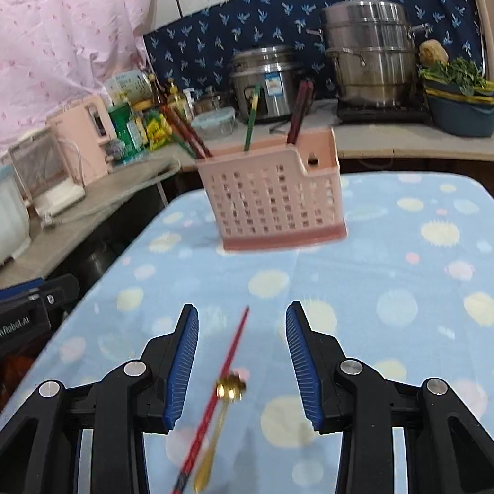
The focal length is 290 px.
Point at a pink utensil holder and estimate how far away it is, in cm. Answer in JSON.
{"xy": [277, 194], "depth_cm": 37.5}
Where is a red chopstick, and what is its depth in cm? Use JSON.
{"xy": [183, 478], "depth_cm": 18.2}
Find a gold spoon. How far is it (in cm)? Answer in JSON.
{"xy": [230, 386], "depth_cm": 24.6}
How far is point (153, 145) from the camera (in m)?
0.998
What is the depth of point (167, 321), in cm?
35.2
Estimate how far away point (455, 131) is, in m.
0.571
